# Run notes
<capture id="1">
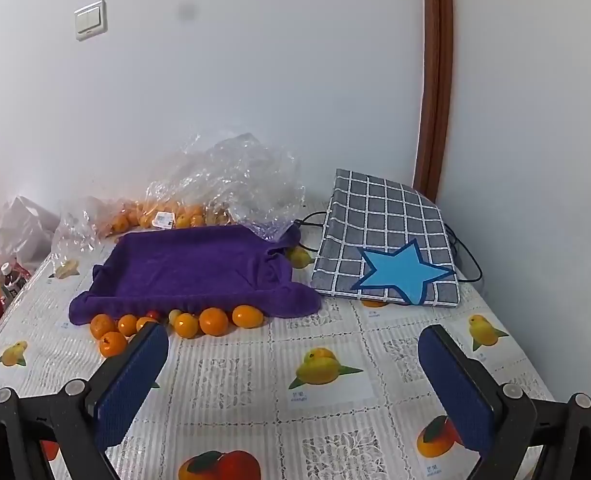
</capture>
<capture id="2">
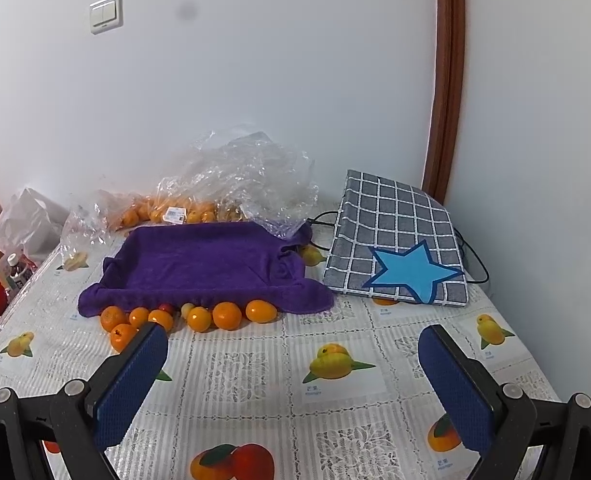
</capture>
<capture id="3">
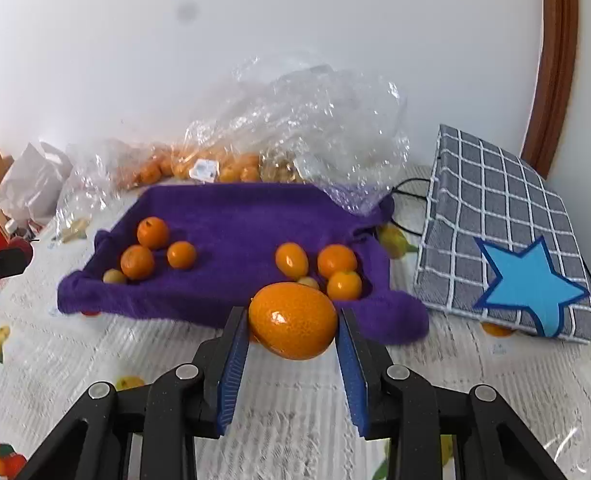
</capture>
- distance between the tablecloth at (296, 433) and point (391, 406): 16.1 centimetres
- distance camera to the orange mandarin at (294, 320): 10.3 centimetres
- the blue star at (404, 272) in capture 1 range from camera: 45.2 centimetres
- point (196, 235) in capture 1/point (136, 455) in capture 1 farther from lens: point (196, 235) in capture 1
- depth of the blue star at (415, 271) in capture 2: 45.6 centimetres
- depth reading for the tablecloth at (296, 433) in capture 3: 18.7 centimetres
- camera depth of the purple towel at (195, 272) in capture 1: 49.3 centimetres
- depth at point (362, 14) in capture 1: 50.8 centimetres
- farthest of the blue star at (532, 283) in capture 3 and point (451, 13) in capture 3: point (451, 13) in capture 3
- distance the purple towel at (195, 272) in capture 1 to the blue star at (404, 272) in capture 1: 34.9 centimetres
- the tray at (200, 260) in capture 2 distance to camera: 51.8 centimetres
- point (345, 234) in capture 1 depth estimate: 53.7 centimetres
